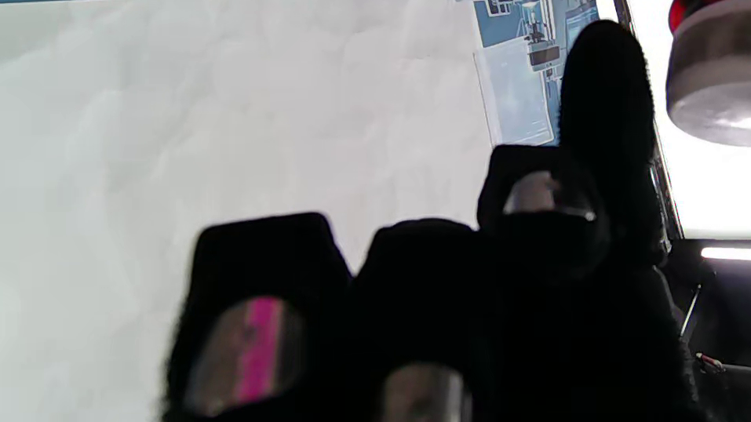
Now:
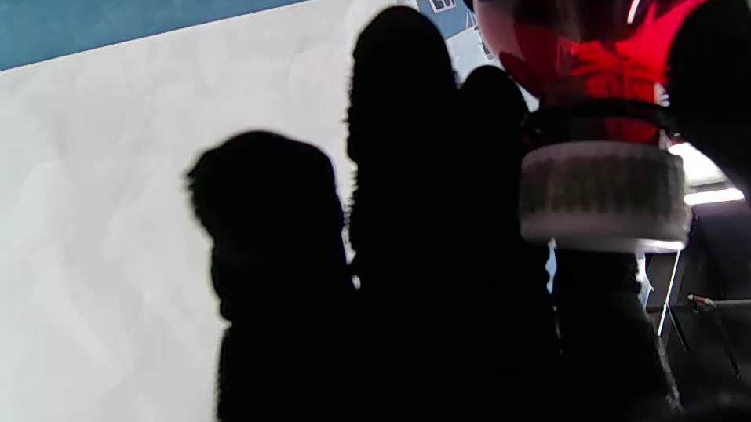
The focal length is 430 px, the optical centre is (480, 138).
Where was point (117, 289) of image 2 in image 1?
[150, 225]
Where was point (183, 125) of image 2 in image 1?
[238, 81]
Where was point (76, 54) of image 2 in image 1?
out of view
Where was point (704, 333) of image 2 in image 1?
[708, 397]
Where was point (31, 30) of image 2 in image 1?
out of view
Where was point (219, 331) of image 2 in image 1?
hidden
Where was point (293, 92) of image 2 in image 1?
[345, 69]
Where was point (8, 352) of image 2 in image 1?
[39, 266]
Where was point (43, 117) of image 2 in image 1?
[115, 48]
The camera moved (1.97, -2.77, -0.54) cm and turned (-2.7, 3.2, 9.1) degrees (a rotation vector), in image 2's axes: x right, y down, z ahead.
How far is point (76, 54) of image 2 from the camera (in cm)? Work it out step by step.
In image 1: out of view, so can't triangulate
Estimated depth ≈ 42.8 cm
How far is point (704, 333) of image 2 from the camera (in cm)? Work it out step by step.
In image 1: (708, 397)
Lens distortion: small
With the camera's turn undone = (708, 397) rotated by (2.7, -3.2, -9.1) degrees = (707, 328)
Disparity in y = 328 − 333 = -5 px, too small to triangulate
Estimated depth ≈ 254.5 cm
